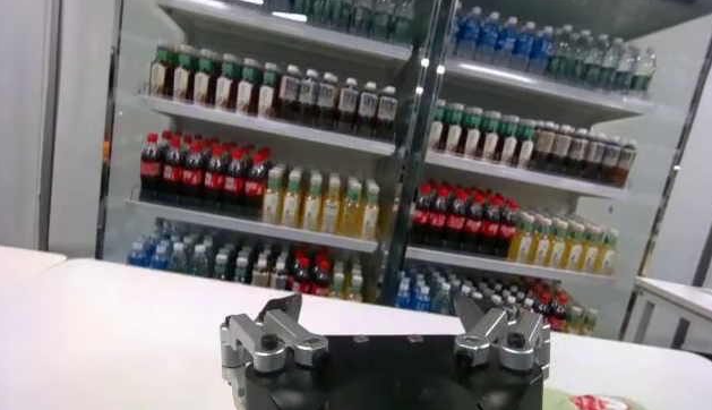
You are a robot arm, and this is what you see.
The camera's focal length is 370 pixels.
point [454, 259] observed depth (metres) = 1.38
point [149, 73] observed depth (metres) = 1.30
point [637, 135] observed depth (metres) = 1.49
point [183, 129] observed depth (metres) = 1.57
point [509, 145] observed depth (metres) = 1.41
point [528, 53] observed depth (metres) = 1.41
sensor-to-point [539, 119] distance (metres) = 1.67
